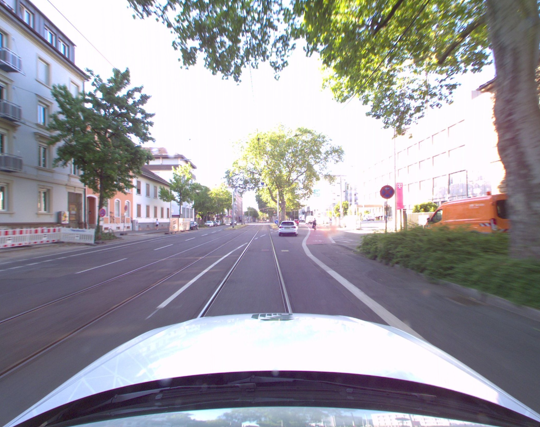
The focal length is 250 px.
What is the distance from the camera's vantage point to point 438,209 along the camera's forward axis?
14.5 meters

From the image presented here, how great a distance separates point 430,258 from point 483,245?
4.07 ft

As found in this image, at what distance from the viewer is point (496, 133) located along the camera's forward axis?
527 cm

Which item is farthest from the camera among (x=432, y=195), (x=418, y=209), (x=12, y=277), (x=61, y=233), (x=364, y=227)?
(x=432, y=195)

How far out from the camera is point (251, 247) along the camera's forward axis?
45.6ft

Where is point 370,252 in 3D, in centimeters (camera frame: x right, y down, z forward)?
(402, 154, 1006)

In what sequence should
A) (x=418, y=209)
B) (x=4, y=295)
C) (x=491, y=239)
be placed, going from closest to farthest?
(x=4, y=295) < (x=491, y=239) < (x=418, y=209)

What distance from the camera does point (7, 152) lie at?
17.1 meters

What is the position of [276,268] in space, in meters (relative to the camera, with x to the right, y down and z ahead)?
(0.18, 1.72, 7.91)

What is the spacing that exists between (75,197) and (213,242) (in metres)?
16.3

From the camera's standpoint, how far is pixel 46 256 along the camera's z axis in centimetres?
1254

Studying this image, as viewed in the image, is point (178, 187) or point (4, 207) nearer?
point (4, 207)

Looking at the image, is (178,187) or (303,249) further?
(178,187)

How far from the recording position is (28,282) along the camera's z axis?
666 cm

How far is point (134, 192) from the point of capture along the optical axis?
34171mm

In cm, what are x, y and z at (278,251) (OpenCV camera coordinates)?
(40, 181, 1219)

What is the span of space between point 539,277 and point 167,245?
16.4 metres

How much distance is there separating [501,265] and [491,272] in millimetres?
203

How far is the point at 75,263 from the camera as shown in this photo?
9791 millimetres

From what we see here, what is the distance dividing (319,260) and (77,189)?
24.5 m

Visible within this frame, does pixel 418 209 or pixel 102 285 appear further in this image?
pixel 418 209

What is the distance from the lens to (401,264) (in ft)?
25.4

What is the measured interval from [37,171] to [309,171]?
37.9m
